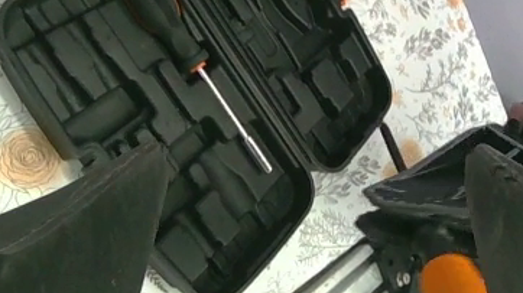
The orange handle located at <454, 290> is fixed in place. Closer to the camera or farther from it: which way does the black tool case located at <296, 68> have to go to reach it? Closer
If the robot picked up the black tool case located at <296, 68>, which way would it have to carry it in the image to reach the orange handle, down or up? Down
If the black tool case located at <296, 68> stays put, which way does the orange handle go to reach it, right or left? Left
